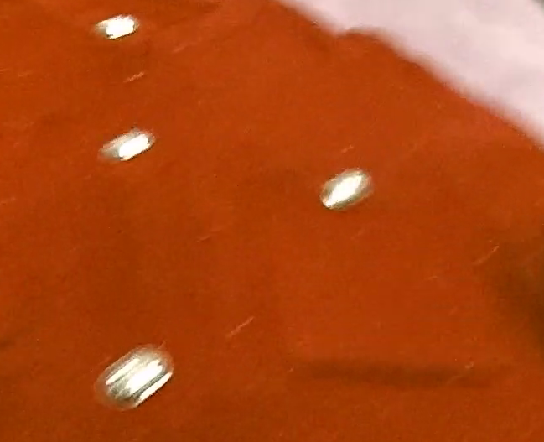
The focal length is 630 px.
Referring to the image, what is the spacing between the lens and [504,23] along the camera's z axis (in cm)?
74.1

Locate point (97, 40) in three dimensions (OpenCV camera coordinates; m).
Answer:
(-0.094, -0.101, 0.327)

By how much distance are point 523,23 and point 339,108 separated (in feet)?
1.835

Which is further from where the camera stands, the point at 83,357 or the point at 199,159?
the point at 199,159

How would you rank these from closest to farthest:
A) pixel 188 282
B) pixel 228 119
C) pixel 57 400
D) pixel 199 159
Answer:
pixel 57 400
pixel 188 282
pixel 199 159
pixel 228 119

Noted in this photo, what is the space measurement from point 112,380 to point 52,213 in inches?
2.92

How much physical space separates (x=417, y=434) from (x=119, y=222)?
0.140 meters

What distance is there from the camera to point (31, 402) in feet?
0.560

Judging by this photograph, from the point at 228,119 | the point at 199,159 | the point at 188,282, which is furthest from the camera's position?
the point at 228,119

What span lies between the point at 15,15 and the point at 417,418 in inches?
11.29

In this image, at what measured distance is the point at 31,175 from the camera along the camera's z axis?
23.8cm

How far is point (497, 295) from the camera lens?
30.2 centimetres

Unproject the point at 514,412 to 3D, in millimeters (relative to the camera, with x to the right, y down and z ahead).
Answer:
(107, 82, 253)

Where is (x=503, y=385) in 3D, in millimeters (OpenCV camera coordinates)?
(104, 71, 262)

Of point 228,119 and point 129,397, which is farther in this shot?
point 228,119

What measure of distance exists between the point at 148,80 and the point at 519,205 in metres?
0.234

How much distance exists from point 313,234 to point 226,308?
0.226 ft

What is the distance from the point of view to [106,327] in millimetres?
201

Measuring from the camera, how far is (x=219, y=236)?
257 mm

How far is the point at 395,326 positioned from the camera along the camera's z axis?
0.261 m

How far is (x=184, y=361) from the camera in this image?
0.672ft

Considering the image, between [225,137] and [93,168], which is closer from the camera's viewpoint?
[93,168]

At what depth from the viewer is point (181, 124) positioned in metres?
0.300
